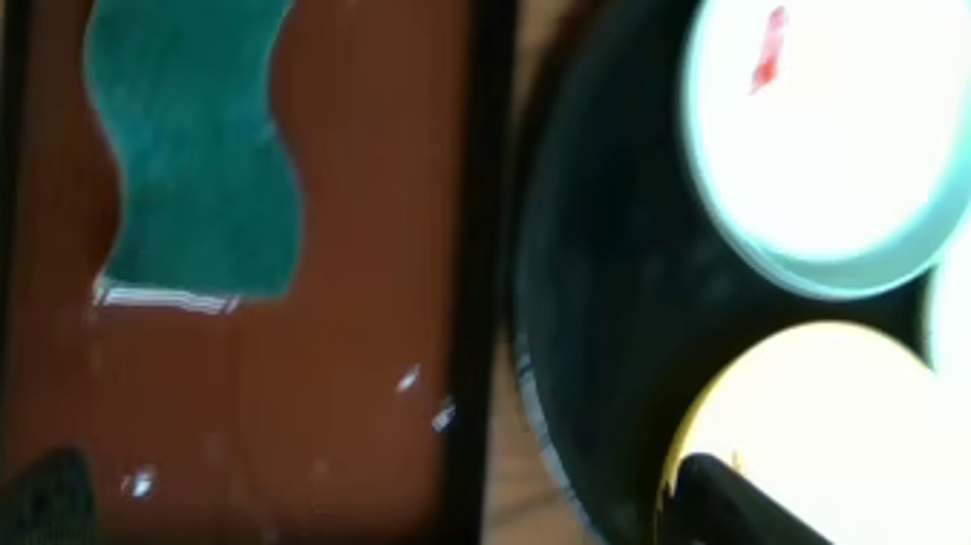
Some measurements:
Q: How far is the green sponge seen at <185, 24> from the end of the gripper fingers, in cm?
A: About 26.1 cm
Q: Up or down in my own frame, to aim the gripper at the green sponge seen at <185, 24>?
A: Down
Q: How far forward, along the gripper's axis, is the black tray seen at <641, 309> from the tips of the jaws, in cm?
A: About 28.5 cm
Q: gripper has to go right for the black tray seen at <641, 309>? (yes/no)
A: Yes
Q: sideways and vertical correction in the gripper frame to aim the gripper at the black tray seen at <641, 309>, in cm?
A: Right: 11.8 cm, down: 17.4 cm
